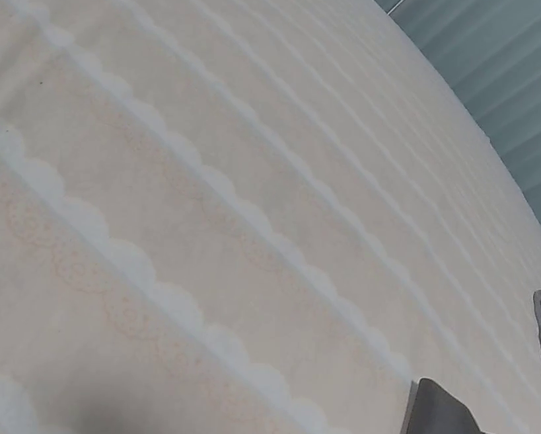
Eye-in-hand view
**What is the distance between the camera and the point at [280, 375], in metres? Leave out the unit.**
0.156

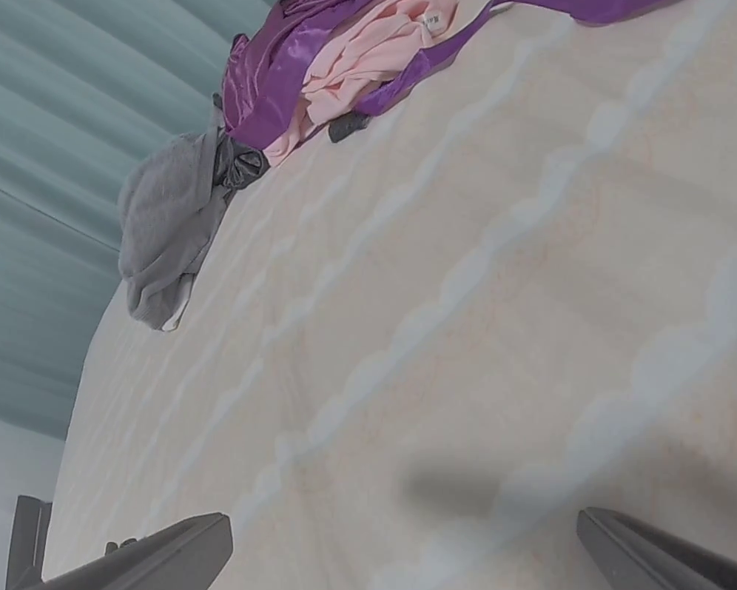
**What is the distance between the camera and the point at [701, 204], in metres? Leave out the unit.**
0.089

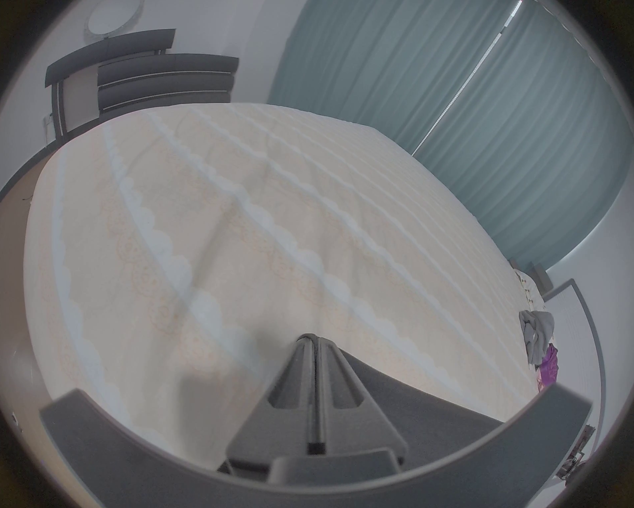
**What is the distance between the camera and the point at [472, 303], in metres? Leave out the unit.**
0.222

